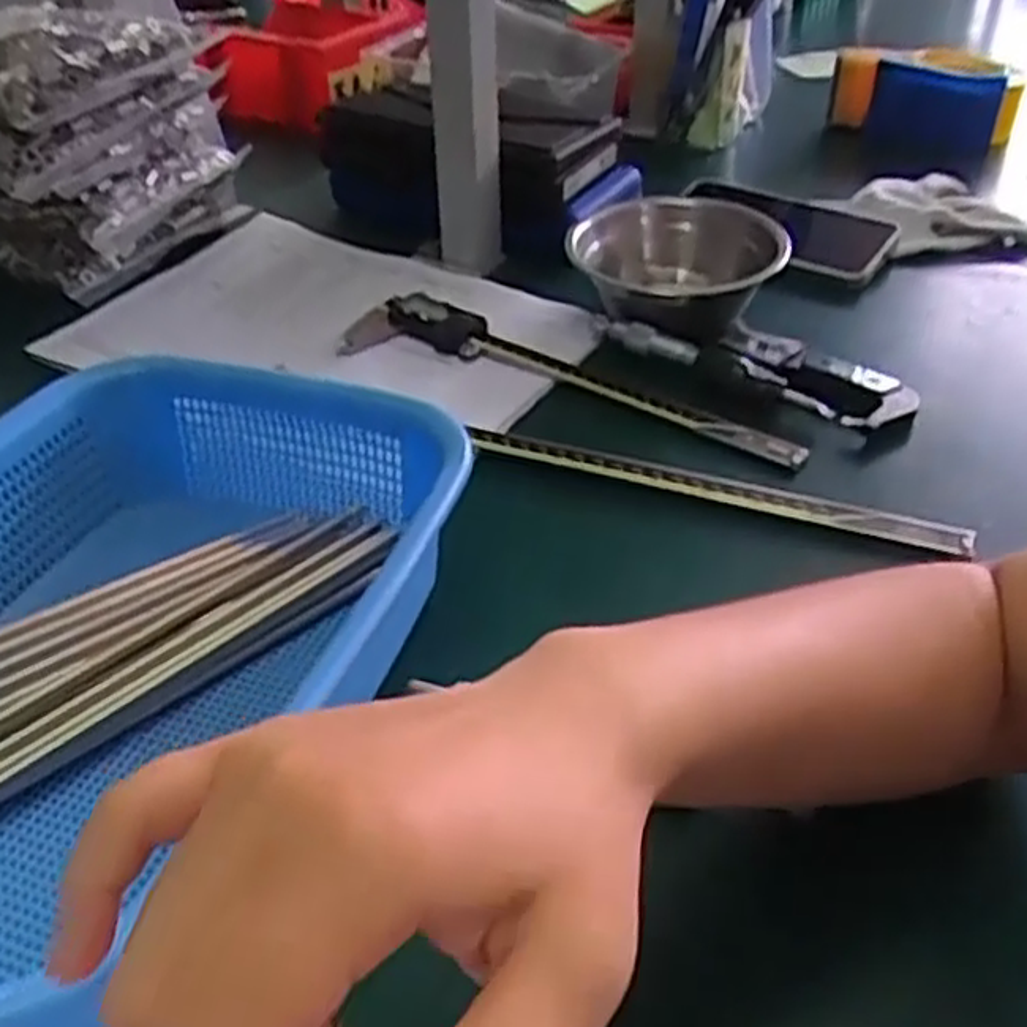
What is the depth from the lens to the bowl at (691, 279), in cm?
65.7
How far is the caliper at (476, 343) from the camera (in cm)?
59.6
